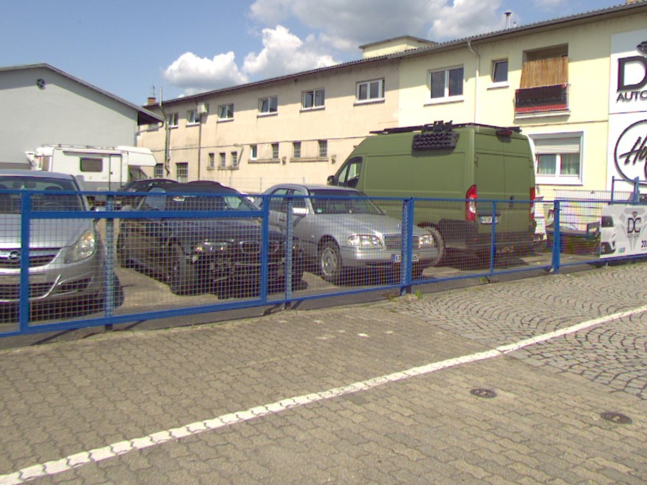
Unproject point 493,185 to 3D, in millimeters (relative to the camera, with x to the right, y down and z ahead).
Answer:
(3045, -977, 10667)

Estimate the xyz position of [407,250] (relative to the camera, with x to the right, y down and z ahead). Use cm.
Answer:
(110, 10, 791)

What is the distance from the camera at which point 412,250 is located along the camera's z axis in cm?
823

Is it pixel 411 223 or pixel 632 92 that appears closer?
pixel 411 223

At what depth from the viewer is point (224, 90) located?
36.7 meters

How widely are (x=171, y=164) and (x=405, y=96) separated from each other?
74.7 feet

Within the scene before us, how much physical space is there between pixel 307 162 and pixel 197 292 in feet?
80.4

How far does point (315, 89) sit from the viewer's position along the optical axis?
3114cm

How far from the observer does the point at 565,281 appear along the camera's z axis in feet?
31.5

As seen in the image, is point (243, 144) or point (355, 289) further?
point (243, 144)

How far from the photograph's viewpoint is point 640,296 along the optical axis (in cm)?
844

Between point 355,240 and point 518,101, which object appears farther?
point 518,101

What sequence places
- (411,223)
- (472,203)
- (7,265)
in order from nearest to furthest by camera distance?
(7,265), (411,223), (472,203)

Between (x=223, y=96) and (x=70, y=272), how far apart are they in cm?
3358

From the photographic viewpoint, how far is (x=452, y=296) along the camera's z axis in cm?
808

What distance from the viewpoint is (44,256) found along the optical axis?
5.74m

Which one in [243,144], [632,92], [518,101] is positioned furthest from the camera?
[243,144]

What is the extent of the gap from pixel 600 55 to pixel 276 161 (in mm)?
18462

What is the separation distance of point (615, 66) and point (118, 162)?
20.6 meters

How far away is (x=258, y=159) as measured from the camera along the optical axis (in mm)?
35099

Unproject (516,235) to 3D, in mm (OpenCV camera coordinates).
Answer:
(3082, -118, 9586)

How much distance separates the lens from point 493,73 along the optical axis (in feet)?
75.2

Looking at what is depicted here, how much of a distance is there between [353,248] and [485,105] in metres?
16.6
